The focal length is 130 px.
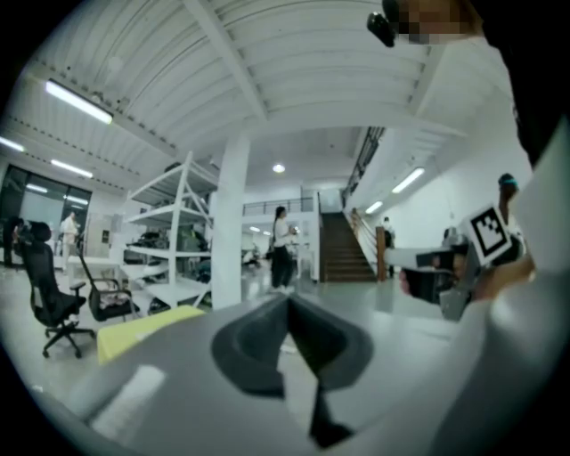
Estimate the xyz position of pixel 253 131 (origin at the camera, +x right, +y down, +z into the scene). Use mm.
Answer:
(-454, -1339, 1566)

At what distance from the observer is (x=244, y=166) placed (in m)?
1.632

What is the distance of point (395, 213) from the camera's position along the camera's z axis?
393.5cm

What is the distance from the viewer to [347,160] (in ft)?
20.498

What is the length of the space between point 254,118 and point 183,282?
2428 mm

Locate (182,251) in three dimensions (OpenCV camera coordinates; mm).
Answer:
(-1050, 227, 1139)

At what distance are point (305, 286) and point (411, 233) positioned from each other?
3.509m

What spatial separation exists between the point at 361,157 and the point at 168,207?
537.9 cm

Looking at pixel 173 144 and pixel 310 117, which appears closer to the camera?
pixel 310 117

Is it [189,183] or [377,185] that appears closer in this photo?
[189,183]

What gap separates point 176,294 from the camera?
1006 mm

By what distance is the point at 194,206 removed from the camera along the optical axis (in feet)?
4.192

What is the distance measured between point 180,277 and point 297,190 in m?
7.250

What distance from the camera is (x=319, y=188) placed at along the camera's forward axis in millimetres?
7490

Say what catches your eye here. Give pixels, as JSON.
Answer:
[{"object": "cloth", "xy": [146, 326]}]

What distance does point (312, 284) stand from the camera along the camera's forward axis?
2862mm

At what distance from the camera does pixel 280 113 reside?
1450mm

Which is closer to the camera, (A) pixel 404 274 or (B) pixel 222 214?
(A) pixel 404 274
